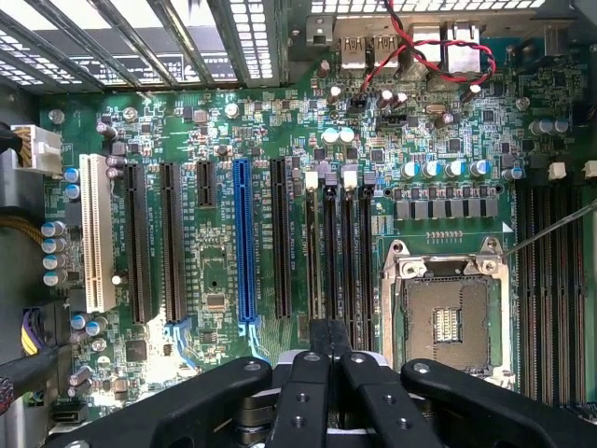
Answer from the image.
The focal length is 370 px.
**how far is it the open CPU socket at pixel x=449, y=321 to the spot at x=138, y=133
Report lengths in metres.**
0.214 metres

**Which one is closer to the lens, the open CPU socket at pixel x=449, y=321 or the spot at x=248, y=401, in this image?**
the spot at x=248, y=401

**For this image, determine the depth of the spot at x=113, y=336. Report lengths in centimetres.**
21.5 centimetres

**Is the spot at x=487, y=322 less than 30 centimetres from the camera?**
yes

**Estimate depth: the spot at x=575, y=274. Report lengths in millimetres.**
219 millimetres

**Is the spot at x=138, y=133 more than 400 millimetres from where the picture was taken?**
no

